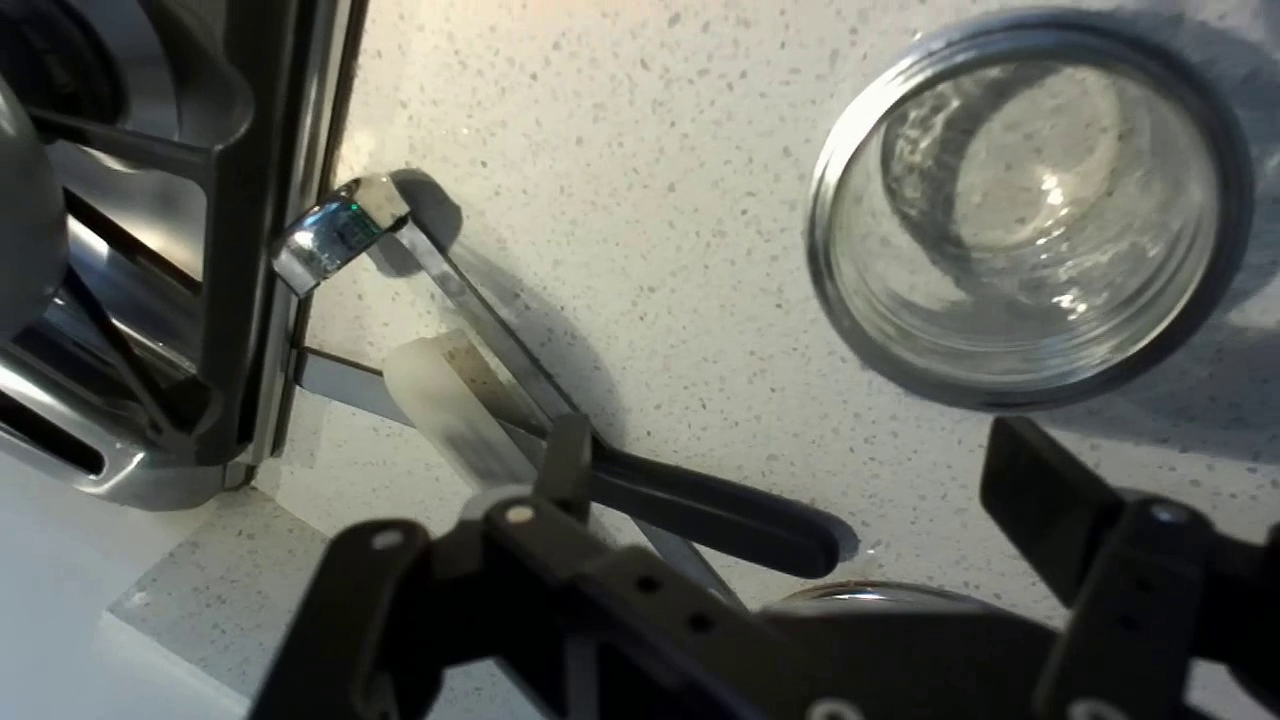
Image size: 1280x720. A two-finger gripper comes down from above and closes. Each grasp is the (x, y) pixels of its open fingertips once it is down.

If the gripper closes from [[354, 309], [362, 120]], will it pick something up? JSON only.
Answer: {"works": true}

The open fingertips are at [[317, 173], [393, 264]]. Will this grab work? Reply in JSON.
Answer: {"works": true}

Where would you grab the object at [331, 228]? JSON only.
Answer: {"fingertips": [[316, 173], [397, 263]]}

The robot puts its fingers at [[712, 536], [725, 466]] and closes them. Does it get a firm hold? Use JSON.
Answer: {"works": true}

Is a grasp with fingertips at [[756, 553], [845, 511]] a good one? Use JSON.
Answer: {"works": true}

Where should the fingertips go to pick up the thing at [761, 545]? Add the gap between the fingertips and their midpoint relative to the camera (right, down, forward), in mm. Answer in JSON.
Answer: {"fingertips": [[709, 553], [730, 445]], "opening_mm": 70, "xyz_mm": [33, 63, 329]}

